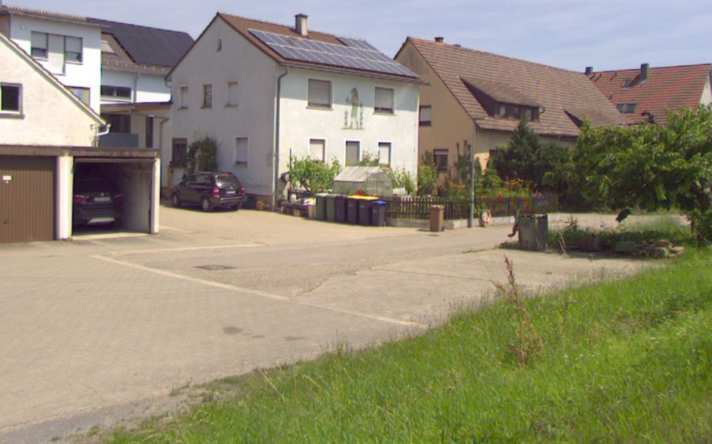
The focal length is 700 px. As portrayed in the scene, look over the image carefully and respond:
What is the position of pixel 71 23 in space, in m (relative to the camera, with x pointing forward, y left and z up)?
(35.26, 15.19, 10.24)

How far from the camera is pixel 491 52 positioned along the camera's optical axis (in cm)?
5257

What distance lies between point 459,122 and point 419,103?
11.1 feet

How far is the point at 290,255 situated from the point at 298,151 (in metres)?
15.8

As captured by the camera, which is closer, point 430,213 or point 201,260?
point 201,260

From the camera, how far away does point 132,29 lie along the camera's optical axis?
140 feet

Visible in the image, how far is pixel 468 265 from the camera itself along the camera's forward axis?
15670 millimetres

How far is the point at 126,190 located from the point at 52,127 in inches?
183

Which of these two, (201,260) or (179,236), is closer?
(201,260)

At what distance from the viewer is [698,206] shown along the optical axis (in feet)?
61.0

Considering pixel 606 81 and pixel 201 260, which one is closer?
pixel 201 260

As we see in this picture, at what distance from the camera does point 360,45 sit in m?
39.2

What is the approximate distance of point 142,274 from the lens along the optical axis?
13.2 m

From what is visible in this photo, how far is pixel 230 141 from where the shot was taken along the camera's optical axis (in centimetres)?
3338

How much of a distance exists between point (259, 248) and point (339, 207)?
959 cm

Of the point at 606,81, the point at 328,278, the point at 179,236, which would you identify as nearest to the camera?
the point at 328,278

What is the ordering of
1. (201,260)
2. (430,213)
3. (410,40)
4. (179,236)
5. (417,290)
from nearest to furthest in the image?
(417,290)
(201,260)
(179,236)
(430,213)
(410,40)

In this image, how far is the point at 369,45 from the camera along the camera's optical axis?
39751 mm

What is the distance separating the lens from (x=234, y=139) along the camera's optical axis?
33.2m

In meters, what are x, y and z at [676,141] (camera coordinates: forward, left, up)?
(18.20, -7.78, 1.94)

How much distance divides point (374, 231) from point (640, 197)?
9414mm

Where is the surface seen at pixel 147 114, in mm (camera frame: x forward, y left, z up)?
(35776, 11059, 5482)

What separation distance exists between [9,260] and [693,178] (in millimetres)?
15927
